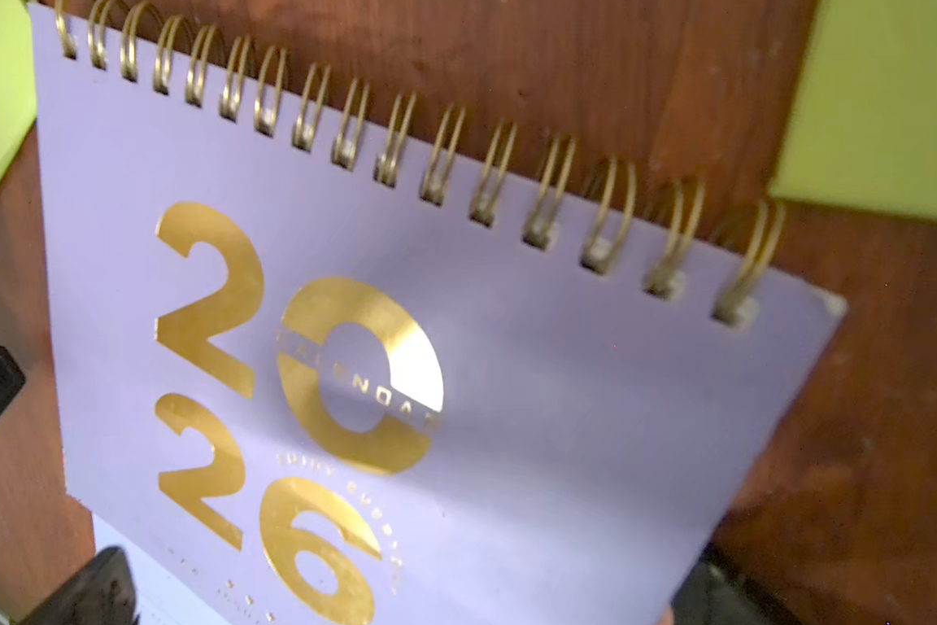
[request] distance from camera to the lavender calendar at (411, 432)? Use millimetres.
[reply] roughly 104 millimetres
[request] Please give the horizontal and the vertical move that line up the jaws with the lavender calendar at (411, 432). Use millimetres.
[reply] 1 millimetre to the left, 15 millimetres up
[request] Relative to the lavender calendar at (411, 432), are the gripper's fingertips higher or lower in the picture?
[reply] lower
